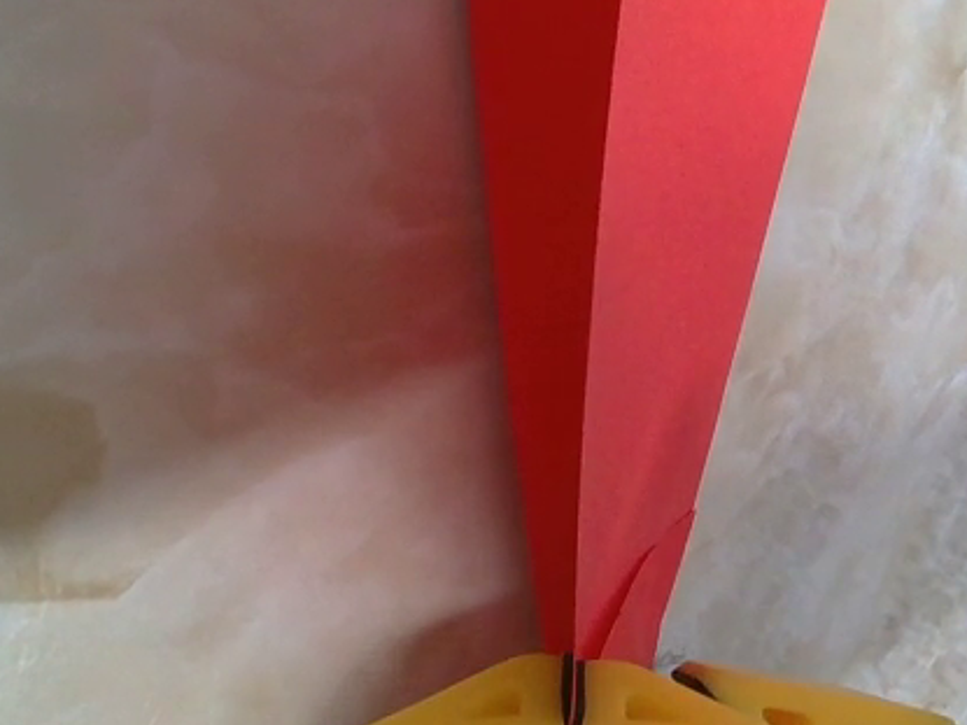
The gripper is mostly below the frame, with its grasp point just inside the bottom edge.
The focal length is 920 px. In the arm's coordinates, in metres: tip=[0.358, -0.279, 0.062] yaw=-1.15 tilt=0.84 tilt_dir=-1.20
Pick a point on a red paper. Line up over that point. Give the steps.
Red paper: at (630, 159)
Where the gripper would land: (316, 523)
Gap right in the image ≈ 0.051 m
Gap up in the image ≈ 0.040 m
Image right, in the arm's axes = (cos(yaw), sin(yaw)) = (cos(-1.15), sin(-1.15)) = (0.408, -0.913)
Image up, in the arm's axes = (-sin(yaw), cos(yaw)) = (0.913, 0.408)
Move = gap right * image right + gap up * image up = 0.051 * (0.408, -0.913) + 0.040 * (0.913, 0.408) = (0.057, -0.030) m
Goal = tip + move = (0.358, -0.279) + (0.057, -0.030) = (0.415, -0.309) m
Length of the move = sqrt(0.057^2 + (-0.030)^2) = 0.064 m
Already lined up (within 0.02 m)? 0.064 >= 0.02, so no
